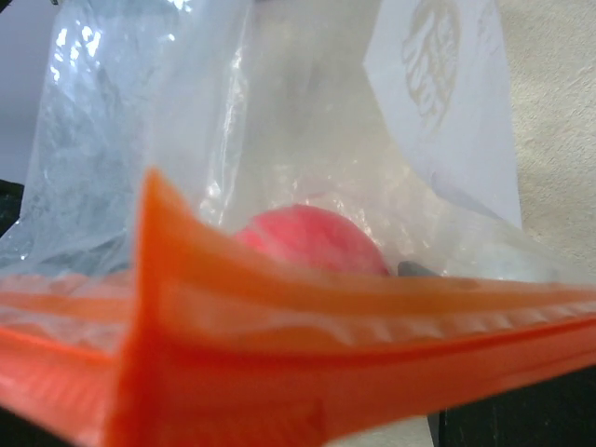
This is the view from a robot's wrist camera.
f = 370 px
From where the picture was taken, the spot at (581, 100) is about 13 centimeters away.
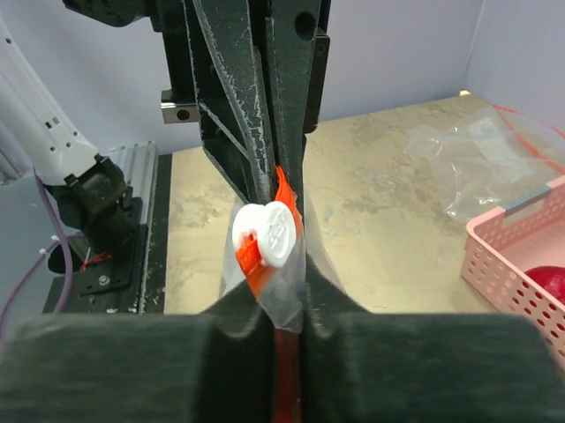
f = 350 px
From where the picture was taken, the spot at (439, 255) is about 48 centimeters away.
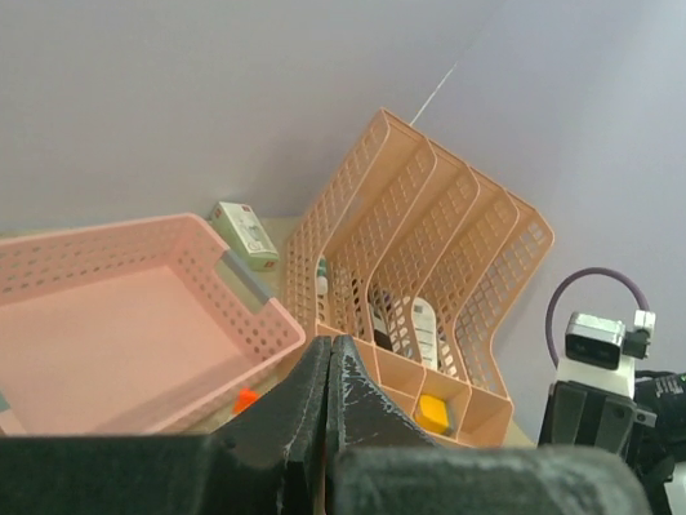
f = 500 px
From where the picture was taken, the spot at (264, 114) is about 68 centimeters away.
